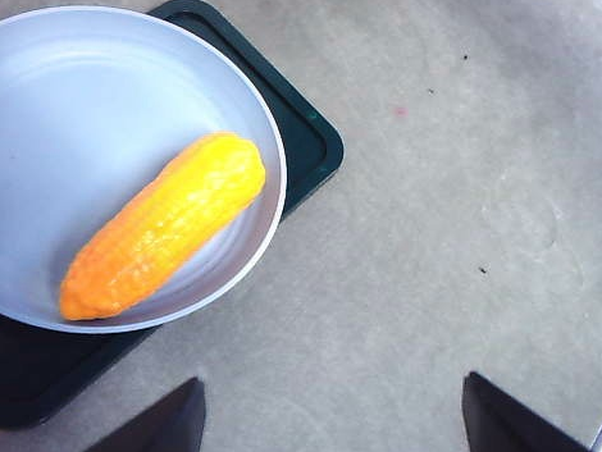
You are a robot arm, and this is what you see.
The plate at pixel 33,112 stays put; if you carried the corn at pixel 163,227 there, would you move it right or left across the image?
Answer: left
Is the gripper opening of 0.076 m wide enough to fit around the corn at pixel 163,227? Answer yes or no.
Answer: yes
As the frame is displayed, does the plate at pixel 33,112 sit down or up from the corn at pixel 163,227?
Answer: up
